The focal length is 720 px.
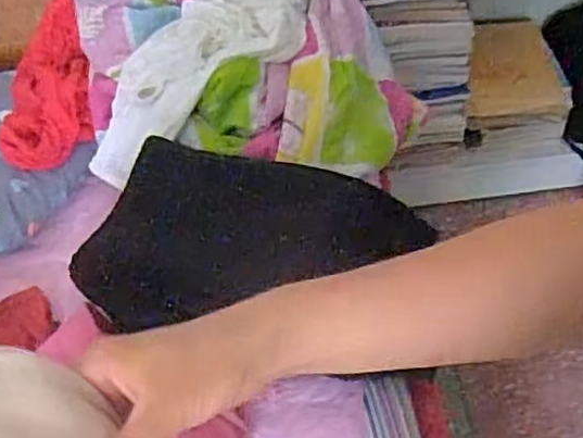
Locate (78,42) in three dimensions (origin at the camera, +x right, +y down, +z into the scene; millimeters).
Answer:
(-394, -325, 1304)

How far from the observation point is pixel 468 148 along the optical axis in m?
1.628

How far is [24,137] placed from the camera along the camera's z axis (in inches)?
46.59

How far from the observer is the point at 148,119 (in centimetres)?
114.4

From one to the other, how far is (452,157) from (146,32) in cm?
74.6

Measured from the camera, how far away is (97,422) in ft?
1.073

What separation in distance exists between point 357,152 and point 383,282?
0.785m

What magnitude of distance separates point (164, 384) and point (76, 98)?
3.310 ft

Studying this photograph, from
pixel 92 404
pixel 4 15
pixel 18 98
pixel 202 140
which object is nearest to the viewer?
pixel 92 404

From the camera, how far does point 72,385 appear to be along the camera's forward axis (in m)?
0.329

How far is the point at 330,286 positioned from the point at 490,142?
52.49 inches

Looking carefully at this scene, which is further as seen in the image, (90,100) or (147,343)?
(90,100)

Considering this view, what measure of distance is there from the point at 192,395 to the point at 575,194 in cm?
162.3

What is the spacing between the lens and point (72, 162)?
1.210 meters

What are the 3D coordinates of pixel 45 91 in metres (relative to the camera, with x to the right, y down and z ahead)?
(-0.449, -0.231, 1.275)

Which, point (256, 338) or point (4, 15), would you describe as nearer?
point (256, 338)

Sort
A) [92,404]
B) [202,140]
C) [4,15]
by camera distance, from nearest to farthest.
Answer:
[92,404] → [202,140] → [4,15]

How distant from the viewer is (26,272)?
1.139 m

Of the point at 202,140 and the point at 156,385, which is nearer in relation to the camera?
the point at 156,385

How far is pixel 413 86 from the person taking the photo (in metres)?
1.506

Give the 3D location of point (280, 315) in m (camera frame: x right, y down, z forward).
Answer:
(-0.006, 0.049, 0.360)

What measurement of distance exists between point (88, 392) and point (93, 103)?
3.194ft

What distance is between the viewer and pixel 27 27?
1.530 metres
